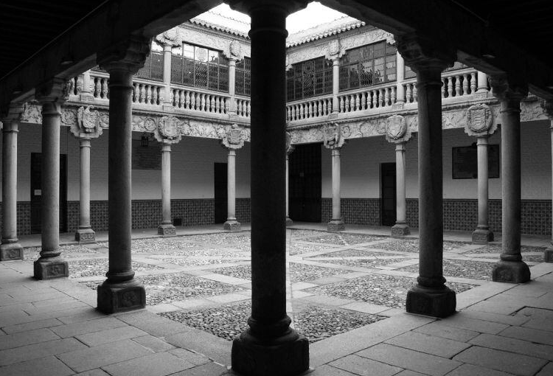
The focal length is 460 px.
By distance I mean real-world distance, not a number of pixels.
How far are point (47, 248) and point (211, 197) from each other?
11771mm

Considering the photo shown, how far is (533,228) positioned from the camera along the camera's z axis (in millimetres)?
14446

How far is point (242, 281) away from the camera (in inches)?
314

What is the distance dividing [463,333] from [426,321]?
1.75 ft

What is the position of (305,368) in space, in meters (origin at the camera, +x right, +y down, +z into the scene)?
(0.23, 1.46, 3.75)

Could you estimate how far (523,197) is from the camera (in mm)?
14638

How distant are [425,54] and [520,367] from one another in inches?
137

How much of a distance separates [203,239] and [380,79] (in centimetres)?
823

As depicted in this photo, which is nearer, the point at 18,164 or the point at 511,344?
the point at 511,344

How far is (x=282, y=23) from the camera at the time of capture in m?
3.74

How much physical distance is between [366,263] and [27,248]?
8.65 m

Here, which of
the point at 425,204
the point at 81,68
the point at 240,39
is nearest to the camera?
the point at 425,204

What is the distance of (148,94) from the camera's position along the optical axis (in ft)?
51.0

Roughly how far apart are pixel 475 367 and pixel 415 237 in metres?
10.9

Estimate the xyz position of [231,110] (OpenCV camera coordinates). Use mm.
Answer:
(-1705, -2946, 17722)

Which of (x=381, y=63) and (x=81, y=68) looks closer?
(x=81, y=68)

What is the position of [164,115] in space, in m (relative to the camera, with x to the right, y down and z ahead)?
(-3.79, -2.46, 15.71)

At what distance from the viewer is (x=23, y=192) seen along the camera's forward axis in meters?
14.9

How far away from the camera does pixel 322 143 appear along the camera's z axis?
19.6 meters

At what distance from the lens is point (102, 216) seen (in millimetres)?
16416

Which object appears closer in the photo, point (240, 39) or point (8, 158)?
point (8, 158)

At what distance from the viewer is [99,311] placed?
225 inches

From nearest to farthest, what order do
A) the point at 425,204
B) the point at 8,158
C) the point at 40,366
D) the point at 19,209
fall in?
the point at 40,366 → the point at 425,204 → the point at 8,158 → the point at 19,209
